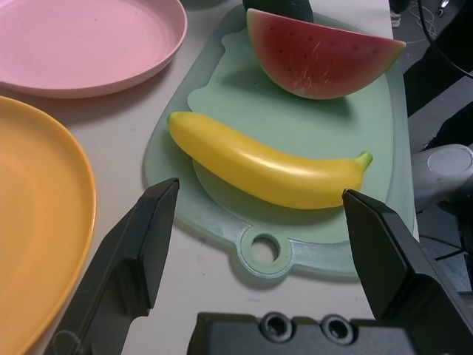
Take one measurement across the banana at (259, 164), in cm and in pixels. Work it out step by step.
Actual size ≈ 14.0 cm
Endpoints: (177, 145), (360, 187)
Size in pixels = √((360 − 177)² + (187 − 145)²) = 188 px
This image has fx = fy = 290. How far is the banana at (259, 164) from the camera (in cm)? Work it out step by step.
Depth = focal length × actual size ÷ size in pixels = 290 × 14.0 ÷ 188 = 21.6 cm
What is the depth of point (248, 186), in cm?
20.4
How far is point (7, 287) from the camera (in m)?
0.16
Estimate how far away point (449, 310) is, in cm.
7.0
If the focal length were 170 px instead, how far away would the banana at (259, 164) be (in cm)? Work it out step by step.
Depth = focal length × actual size ÷ size in pixels = 170 × 14.0 ÷ 188 = 12.7 cm
